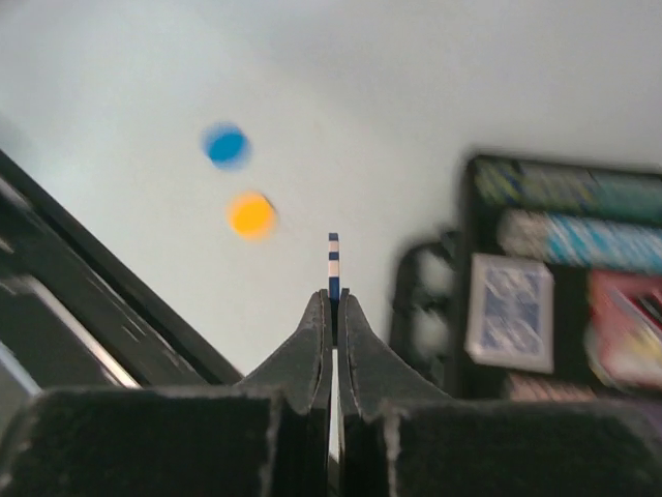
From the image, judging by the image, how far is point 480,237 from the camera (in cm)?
42.1

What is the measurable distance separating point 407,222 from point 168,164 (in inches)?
11.42

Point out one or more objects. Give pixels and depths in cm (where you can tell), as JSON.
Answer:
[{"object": "red marker", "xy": [637, 326], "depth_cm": 37.1}, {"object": "blue-and-white poker chip", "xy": [332, 264]}, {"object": "deck", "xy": [511, 312], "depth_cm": 39.2}]

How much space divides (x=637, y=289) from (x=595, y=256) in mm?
44

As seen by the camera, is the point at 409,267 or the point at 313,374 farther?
the point at 409,267

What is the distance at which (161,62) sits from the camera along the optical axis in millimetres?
579

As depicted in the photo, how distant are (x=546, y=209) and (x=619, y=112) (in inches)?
7.61

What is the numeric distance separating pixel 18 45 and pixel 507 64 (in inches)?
25.46

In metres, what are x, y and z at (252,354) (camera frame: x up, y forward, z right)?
(-0.109, 0.460, -0.080)

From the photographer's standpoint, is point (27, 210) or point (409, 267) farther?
point (27, 210)

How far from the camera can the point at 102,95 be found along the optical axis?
572mm

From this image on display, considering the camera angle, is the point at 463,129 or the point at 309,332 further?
the point at 463,129

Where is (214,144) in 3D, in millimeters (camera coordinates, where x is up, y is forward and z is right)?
(124, 535, -139)

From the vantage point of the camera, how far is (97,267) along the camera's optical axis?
502mm

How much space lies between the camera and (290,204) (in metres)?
0.51

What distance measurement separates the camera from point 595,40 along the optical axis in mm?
531

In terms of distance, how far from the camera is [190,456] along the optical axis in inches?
1.23

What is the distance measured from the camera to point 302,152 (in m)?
0.52
